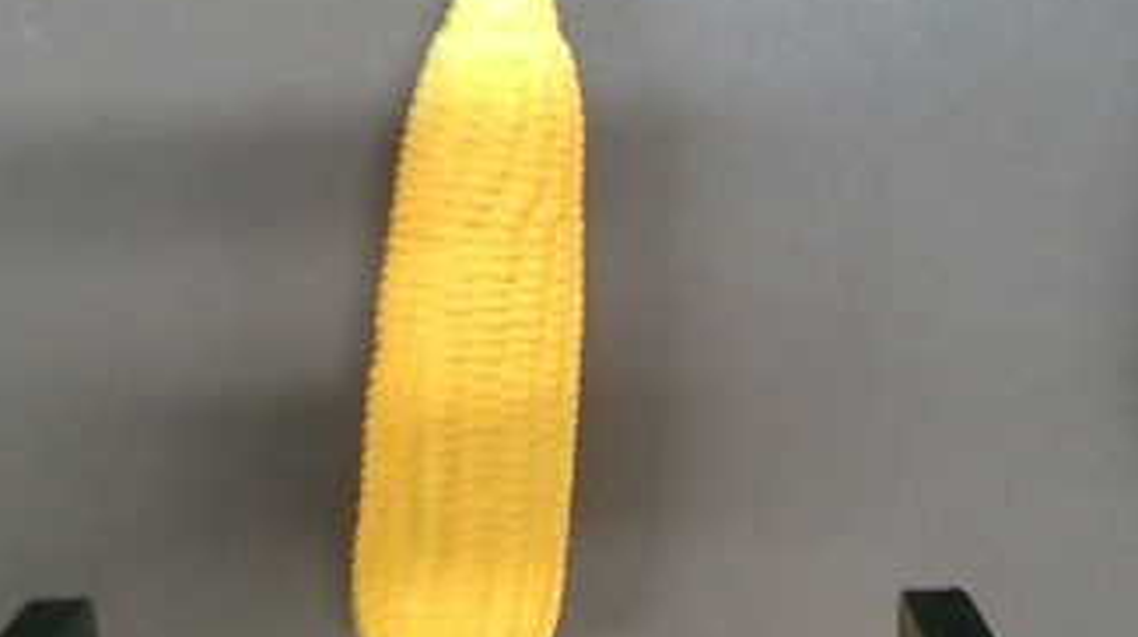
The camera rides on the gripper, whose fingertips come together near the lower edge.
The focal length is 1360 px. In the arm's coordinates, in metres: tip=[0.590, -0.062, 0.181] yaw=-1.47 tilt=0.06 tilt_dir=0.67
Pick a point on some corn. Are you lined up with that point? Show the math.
Corn: at (474, 344)
Spot straight below the gripper: (562, 343)
Error right in the picture ~ -0.019 m
Error up in the picture ~ 0.002 m
Picture right, in the arm's axes = (cos(yaw), sin(yaw)) = (cos(-1.47), sin(-1.47)) = (0.101, -0.995)
Picture up, in the arm's axes = (-sin(yaw), cos(yaw)) = (0.995, 0.101)
Move = error right * picture right + error up * picture up = -0.019 * (0.101, -0.995) + 0.002 * (0.995, 0.101) = (0.000, 0.019) m
New position = tip + move = (0.590, -0.062) + (0.000, 0.019) = (0.590, -0.043) m
Distance to move = sqrt(0.000**2 + 0.019**2) = 0.019 m
Lined up (within 0.02 m)? 0.019 < 0.02, so yes
